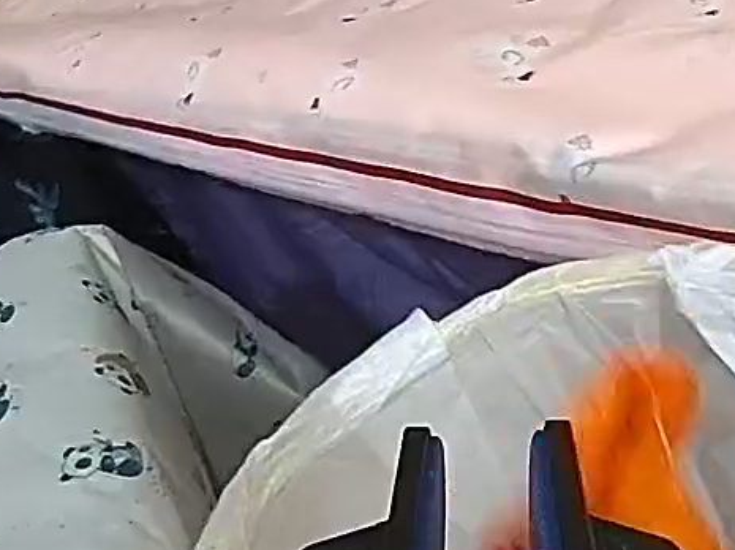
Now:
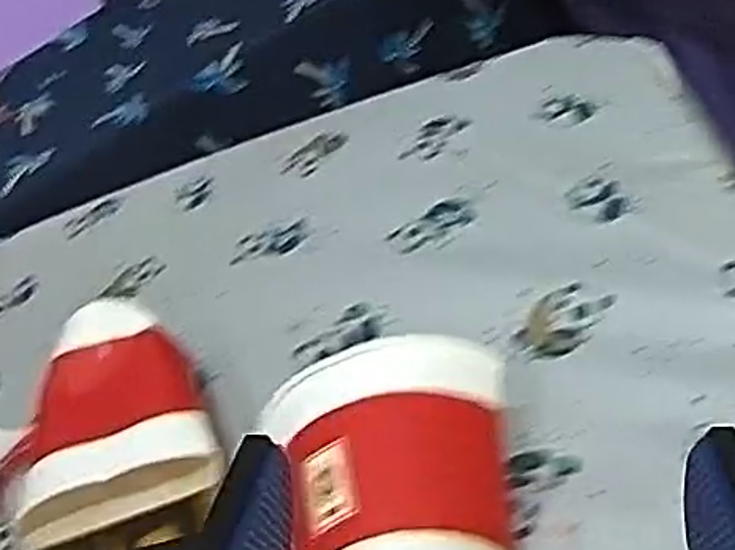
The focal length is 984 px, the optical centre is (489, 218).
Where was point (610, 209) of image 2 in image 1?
out of view
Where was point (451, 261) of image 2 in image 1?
out of view
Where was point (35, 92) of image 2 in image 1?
out of view
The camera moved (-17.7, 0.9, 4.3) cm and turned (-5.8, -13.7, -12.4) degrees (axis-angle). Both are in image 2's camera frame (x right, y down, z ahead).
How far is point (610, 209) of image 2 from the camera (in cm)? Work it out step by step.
Same point in image 1: out of view, so can't triangulate
Estimated depth ≈ 39.8 cm
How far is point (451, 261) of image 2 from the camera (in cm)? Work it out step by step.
Same point in image 1: out of view, so can't triangulate
Estimated depth ≈ 40.0 cm
